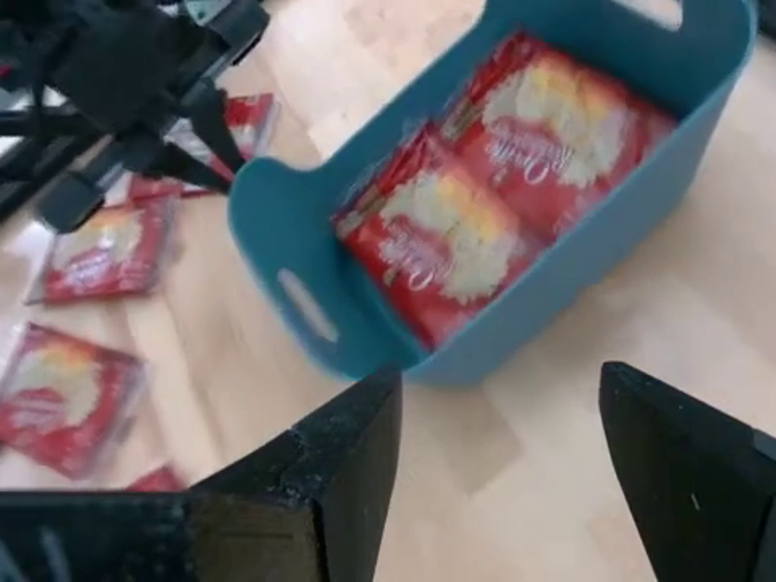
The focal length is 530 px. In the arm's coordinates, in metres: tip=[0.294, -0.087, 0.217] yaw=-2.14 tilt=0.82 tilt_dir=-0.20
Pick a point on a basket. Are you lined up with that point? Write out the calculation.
Basket: pixel (681, 65)
Spot straight below the gripper: (603, 465)
Gap right in the picture: about 0.072 m
Gap up in the picture: about 0.210 m
Picture right, in the arm's axes = (cos(yaw), sin(yaw)) = (cos(-2.14), sin(-2.14)) = (-0.539, -0.842)
Picture up, in the arm's axes = (-sin(yaw), cos(yaw)) = (0.842, -0.539)
Move = gap right * picture right + gap up * picture up = 0.072 * (-0.539, -0.842) + 0.210 * (0.842, -0.539) = (0.138, -0.174) m
Goal = tip + move = (0.294, -0.087) + (0.138, -0.174) = (0.432, -0.261) m
Length of the move = sqrt(0.138^2 + (-0.174)^2) = 0.222 m
Lined up (within 0.02 m)? 0.222 >= 0.02, so no
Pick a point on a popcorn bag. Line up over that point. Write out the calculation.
Popcorn bag: pixel (552, 131)
Spot straight below the gripper: (603, 465)
Gap right in the picture: about -0.007 m
Gap up in the picture: about 0.202 m
Picture right, in the arm's axes = (cos(yaw), sin(yaw)) = (cos(-2.14), sin(-2.14)) = (-0.539, -0.842)
Picture up, in the arm's axes = (-sin(yaw), cos(yaw)) = (0.842, -0.539)
Move = gap right * picture right + gap up * picture up = -0.007 * (-0.539, -0.842) + 0.202 * (0.842, -0.539) = (0.174, -0.103) m
Goal = tip + move = (0.294, -0.087) + (0.174, -0.103) = (0.468, -0.190) m
Length of the move = sqrt(0.174^2 + (-0.103)^2) = 0.202 m
Lined up before moving (within 0.02 m)? 0.202 >= 0.02, so no
